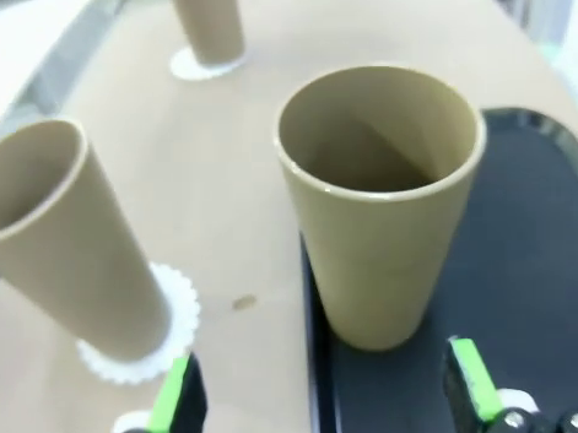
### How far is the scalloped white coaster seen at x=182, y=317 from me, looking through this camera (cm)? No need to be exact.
31 cm or so.

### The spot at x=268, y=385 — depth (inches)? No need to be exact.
The spot at x=268, y=385 sits about 11 in away.

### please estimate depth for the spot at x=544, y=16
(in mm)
The camera is 1720 mm from the spot at x=544, y=16.

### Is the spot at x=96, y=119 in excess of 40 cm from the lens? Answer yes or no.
Yes

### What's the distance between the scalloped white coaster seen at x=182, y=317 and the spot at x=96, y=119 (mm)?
About 301 mm apart.

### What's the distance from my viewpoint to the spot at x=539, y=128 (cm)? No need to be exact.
About 38 cm.

